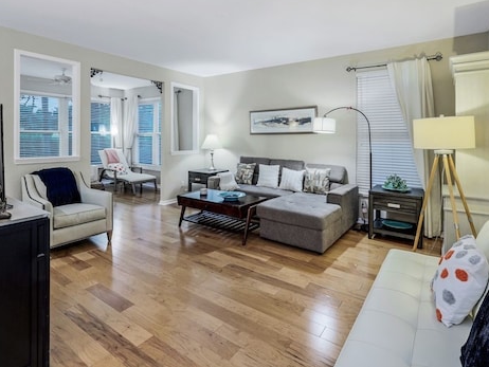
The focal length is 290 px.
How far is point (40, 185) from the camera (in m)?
3.396
